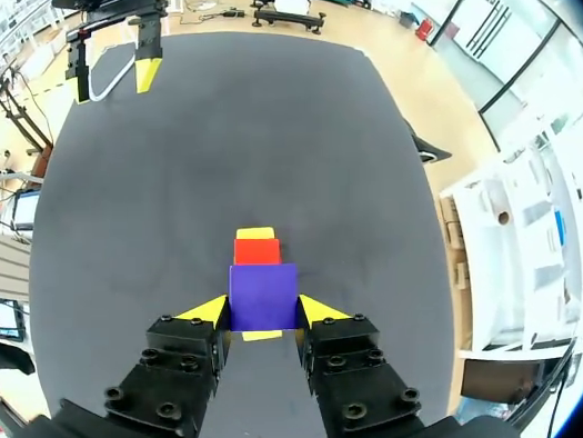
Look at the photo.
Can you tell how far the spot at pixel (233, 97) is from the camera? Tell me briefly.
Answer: It's 33.6 cm away.
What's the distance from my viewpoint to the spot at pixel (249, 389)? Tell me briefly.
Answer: That's 21.5 cm.
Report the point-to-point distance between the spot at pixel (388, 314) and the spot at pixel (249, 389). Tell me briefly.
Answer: Somewhere around 20.1 cm.
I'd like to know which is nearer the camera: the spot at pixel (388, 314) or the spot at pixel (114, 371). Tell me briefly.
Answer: That would be the spot at pixel (114, 371).
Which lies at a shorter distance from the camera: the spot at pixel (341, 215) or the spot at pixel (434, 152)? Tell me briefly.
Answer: The spot at pixel (341, 215), by the look of it.
